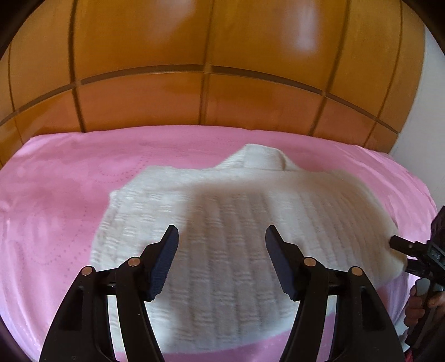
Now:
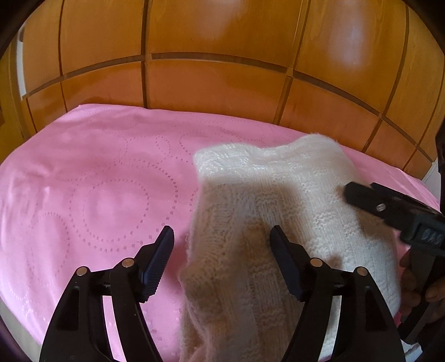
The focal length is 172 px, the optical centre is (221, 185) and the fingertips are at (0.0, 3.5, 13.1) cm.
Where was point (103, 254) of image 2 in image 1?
[42, 267]
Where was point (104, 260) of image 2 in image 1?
[43, 272]
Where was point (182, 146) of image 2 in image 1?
[98, 168]
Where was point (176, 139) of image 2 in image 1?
[98, 160]
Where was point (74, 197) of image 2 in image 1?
[25, 224]
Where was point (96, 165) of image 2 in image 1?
[39, 196]
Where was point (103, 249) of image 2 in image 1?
[42, 264]
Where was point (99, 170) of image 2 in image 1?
[40, 200]
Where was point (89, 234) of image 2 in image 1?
[34, 254]
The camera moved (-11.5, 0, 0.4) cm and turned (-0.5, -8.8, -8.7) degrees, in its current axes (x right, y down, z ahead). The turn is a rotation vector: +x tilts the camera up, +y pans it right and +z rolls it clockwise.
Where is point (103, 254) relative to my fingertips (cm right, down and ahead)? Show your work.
Match in image 1: (42, 267)
Lens distortion: too large to triangulate
Estimated depth ≈ 14.6 cm
Right of the camera ≈ -13.1 cm
Down from the camera ≈ 7.7 cm
Offset = (right, down, depth) − fingertips = (-13.1, 7.7, 14.6) − (0.0, 3.5, 13.1) = (-13.1, 4.2, 1.5) cm
Would closing now pinch that exact spot? no
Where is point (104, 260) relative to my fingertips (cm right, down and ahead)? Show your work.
Match in image 1: (43, 272)
Lens distortion: too large to triangulate
Estimated depth ≈ 14.1 cm
Right of the camera ≈ -12.7 cm
Down from the camera ≈ 8.2 cm
Offset = (right, down, depth) − fingertips = (-12.7, 8.2, 14.1) − (0.0, 3.5, 13.1) = (-12.7, 4.7, 1.0) cm
Would closing now pinch that exact spot? no
